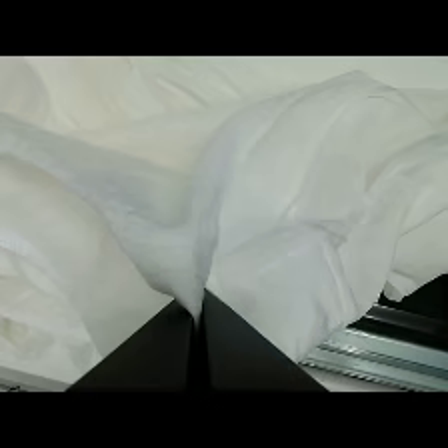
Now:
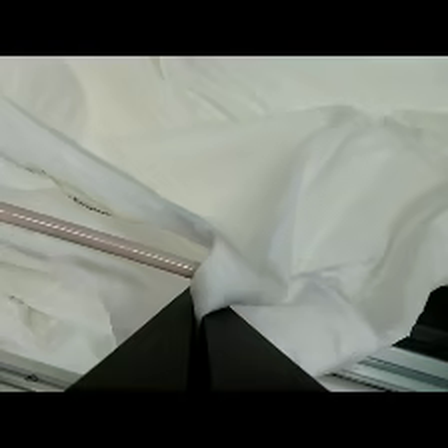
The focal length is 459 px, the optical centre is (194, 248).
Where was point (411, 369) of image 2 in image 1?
[416, 362]
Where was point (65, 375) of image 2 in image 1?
[49, 384]
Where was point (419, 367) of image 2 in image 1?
[424, 360]
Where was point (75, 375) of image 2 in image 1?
[60, 384]
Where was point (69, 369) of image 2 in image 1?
[53, 378]
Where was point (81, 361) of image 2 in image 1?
[64, 369]
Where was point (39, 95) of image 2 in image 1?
out of view
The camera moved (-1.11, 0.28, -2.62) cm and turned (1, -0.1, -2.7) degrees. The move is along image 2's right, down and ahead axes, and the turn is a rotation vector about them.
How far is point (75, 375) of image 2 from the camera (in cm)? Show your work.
Same point in image 1: (60, 384)
Lens distortion: small
Without the rotation = (60, 384) rotated by (-1, 0.1, 2.7) degrees = (54, 386)
Parallax in x = 54 - 75 = -21 px
Pixels from centre = 54 - 194 = -140 px
Depth = (focal length × move right - pixels from centre × move ahead) / parallax = (459 × (-1.11) - (-140) × (-2.62)) / (-21) = (-509.49 - 366.8) / (-21) = -876.29 / (-21) = 41.7 cm
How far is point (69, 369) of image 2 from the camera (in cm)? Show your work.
Same point in image 1: (53, 378)
Lens distortion: small
Without the rotation = (53, 378) rotated by (-1, 0.1, 2.7) degrees = (47, 380)
Parallax in x = 47 - 69 = -22 px
Pixels from centre = 47 - 194 = -147 px
Depth = (focal length × move right - pixels from centre × move ahead) / parallax = (459 × (-1.11) - (-147) × (-2.62)) / (-22) = (-509.49 - 385.14) / (-22) = -894.63 / (-22) = 40.7 cm
